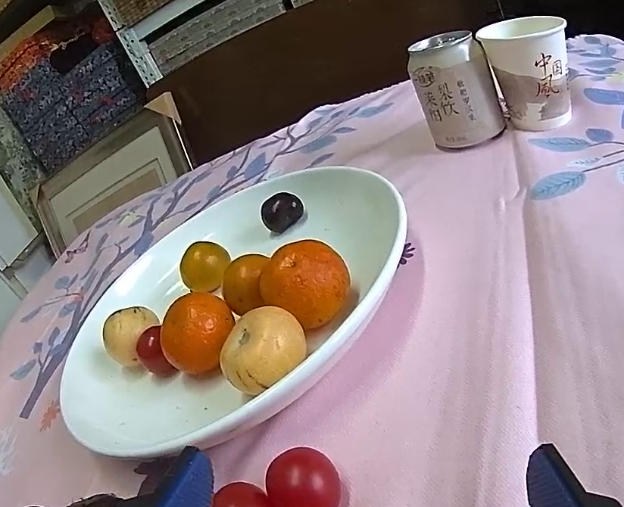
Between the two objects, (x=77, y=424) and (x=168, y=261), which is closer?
(x=77, y=424)

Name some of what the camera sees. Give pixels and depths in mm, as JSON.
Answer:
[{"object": "drink can", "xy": [452, 87], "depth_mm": 334}, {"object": "white oval plate", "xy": [369, 206], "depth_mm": 306}, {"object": "paper cup", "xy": [528, 73], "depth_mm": 305}, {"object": "dark plum", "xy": [282, 209], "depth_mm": 354}]

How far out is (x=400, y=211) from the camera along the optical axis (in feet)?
0.84

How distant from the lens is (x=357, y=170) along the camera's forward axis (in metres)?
0.33

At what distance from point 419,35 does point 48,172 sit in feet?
4.36

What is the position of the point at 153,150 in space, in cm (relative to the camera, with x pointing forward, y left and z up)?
(124.8, 44.9, 30.0)

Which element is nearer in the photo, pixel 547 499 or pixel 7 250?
pixel 547 499

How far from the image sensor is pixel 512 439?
0.15 metres

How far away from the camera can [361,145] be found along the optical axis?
1.483 feet

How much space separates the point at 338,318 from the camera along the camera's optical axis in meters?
0.24

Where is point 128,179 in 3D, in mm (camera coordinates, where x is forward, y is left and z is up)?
(1300, 543, 231)

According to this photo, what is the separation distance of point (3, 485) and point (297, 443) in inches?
11.30

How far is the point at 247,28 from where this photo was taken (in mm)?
1139

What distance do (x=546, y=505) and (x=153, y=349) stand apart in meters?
0.24

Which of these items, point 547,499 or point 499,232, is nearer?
point 547,499

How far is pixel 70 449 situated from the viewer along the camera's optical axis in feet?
0.92

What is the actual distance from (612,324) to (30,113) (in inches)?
69.14

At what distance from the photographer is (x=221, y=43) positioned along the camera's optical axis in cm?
116.2
